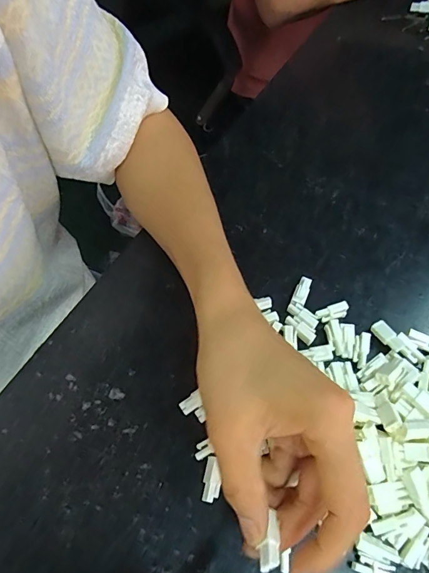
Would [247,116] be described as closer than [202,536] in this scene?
No

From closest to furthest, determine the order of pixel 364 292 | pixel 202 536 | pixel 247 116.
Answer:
pixel 202 536 → pixel 364 292 → pixel 247 116

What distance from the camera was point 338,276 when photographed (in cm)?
31.9

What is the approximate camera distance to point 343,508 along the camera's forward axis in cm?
16.3

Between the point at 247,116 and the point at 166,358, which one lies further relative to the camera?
the point at 247,116

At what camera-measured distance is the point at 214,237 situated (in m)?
0.25

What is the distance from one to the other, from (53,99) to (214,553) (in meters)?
0.28

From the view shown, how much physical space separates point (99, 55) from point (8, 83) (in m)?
0.07

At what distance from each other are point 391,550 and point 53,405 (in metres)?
0.23

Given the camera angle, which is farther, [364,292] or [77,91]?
[364,292]

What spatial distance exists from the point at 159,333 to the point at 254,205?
0.14 m

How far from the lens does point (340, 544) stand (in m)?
0.16

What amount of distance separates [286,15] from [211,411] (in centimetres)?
55.1

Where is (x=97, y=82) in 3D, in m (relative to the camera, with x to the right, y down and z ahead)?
(-0.076, -0.133, 0.267)

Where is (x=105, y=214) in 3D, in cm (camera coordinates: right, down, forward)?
(-31.4, -20.8, 118.5)

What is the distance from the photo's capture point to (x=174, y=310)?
304 mm

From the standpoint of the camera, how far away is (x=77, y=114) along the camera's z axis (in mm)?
260

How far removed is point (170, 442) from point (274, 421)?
106mm

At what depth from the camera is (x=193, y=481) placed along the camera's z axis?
25.0cm

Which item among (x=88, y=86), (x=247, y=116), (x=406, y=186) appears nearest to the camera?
(x=88, y=86)

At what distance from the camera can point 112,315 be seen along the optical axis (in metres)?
0.30

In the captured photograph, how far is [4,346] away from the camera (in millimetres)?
312

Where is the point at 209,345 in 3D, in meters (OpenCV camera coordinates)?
(-0.002, 0.030, 0.205)
